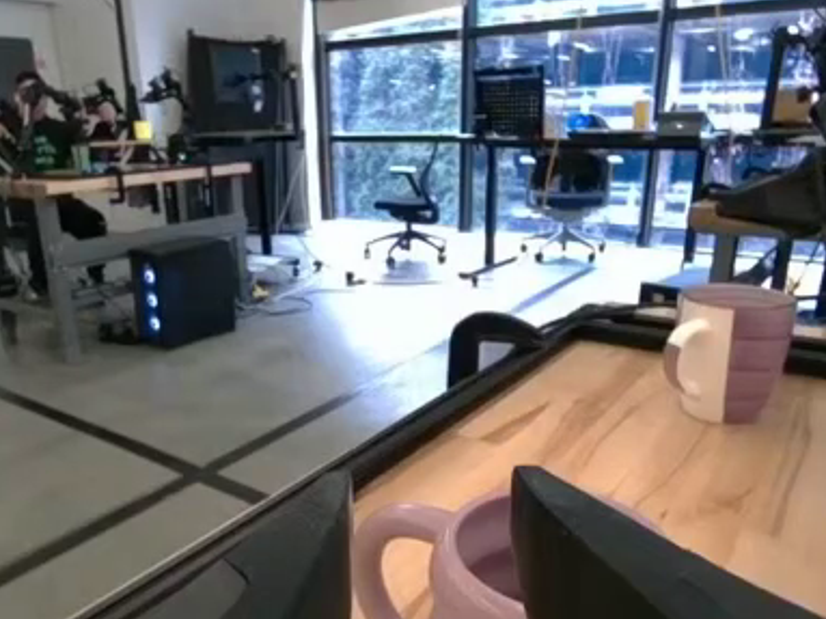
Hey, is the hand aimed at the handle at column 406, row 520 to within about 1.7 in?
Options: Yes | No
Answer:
No
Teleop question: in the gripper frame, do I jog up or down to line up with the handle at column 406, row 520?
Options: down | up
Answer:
down
